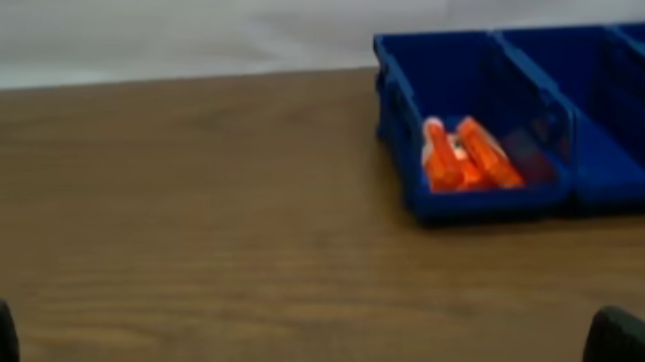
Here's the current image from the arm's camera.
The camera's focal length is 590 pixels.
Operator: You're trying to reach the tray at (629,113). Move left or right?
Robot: Right
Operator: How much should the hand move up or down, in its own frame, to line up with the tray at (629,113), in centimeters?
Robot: Down 12.2 cm
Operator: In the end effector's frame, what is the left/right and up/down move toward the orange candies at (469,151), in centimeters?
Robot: Right 11.1 cm, down 13.5 cm
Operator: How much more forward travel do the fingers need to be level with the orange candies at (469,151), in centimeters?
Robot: Approx. 31.0 cm
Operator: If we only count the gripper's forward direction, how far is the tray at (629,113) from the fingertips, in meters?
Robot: Approx. 0.355 m
